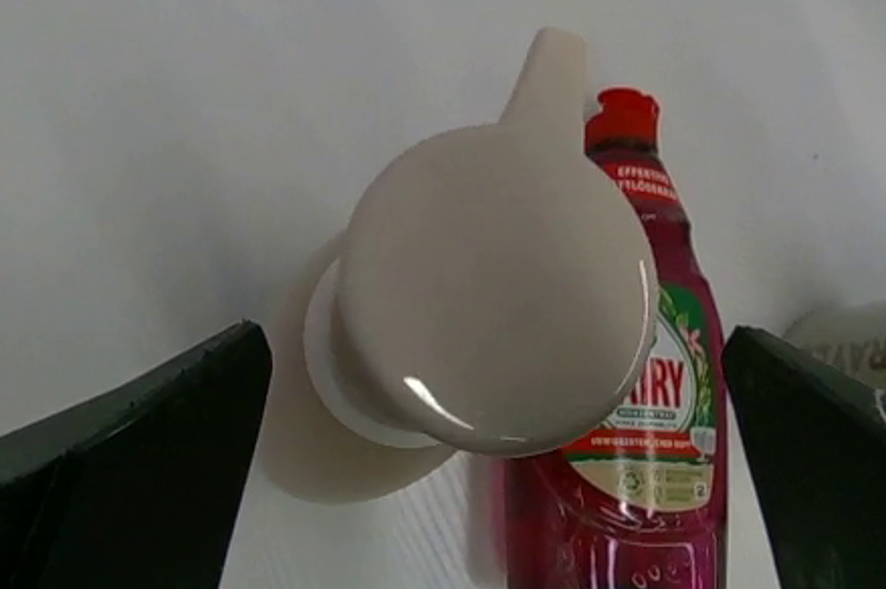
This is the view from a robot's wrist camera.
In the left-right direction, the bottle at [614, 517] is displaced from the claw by 3.8 centimeters right.
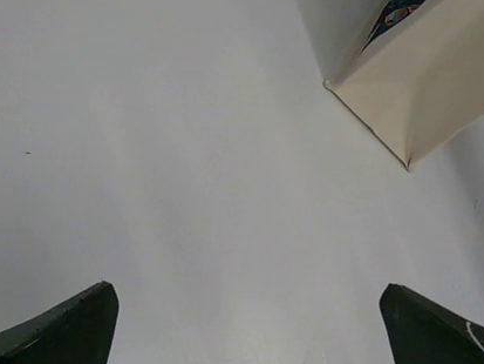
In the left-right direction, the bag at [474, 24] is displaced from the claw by 19.9 centimeters right.
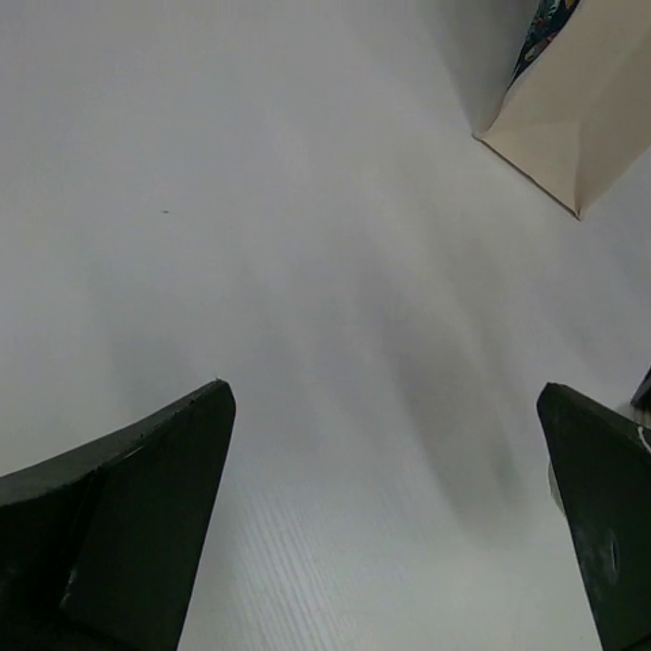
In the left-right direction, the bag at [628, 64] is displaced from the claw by 20.2 centimeters right.
